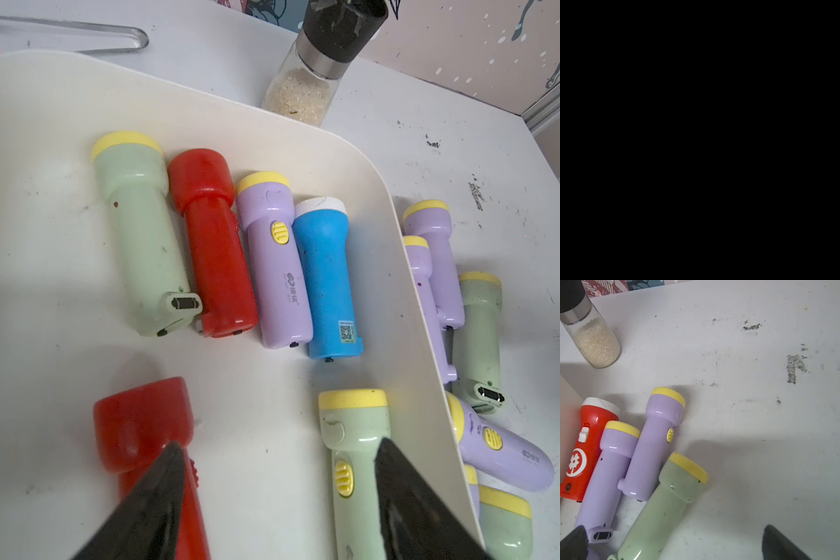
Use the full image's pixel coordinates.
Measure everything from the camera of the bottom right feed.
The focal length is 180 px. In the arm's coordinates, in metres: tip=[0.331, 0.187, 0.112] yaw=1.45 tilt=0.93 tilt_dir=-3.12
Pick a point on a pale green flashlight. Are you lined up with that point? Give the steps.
Pale green flashlight: at (659, 518)
Where the gripper would land if lowered vertically: (693, 531)
Offset right in the picture: about -0.027 m
Offset up in the picture: about 0.011 m
Picture right, in the arm's axes = (cos(yaw), sin(yaw)) = (cos(1.45), sin(1.45)) = (0.121, 0.993)
Picture up, in the arm's axes = (-sin(yaw), cos(yaw)) = (-0.993, 0.121)
Move = offset right * picture right + offset up * picture up = -0.027 * (0.121, 0.993) + 0.011 * (-0.993, 0.121) = (-0.014, -0.025) m
Target = tip + move = (0.331, 0.187) + (-0.014, -0.025) = (0.317, 0.162) m
Length of the move = sqrt((-0.014)^2 + (-0.025)^2) = 0.029 m
Lined up (within 0.02 m)? 0.029 >= 0.02, so no
